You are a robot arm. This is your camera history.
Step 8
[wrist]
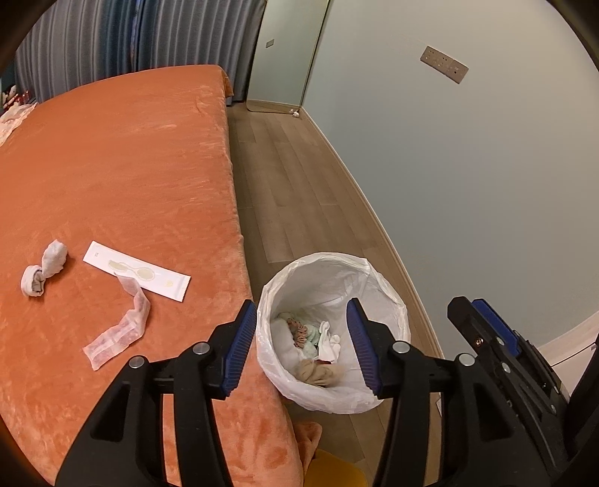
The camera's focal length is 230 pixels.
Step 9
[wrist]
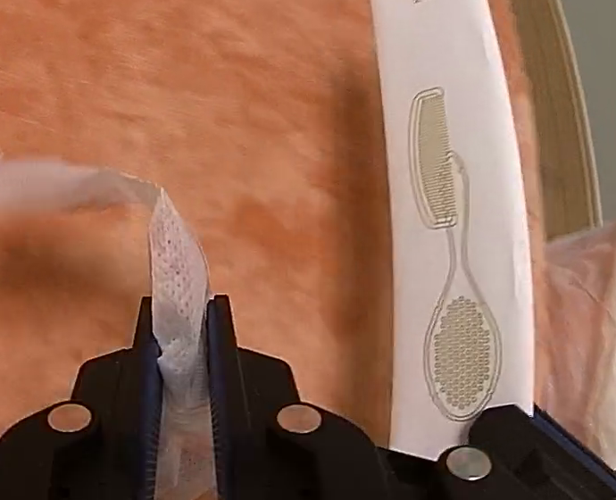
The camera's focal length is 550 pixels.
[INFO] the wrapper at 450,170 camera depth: 6.5 inches.
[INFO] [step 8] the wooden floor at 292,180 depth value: 50.8 inches.
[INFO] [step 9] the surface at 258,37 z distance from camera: 8.9 inches.
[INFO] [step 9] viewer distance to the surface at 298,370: 8.2 inches.
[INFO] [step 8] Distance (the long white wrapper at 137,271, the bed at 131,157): 12.9 inches.
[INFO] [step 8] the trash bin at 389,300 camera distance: 15.1 inches.
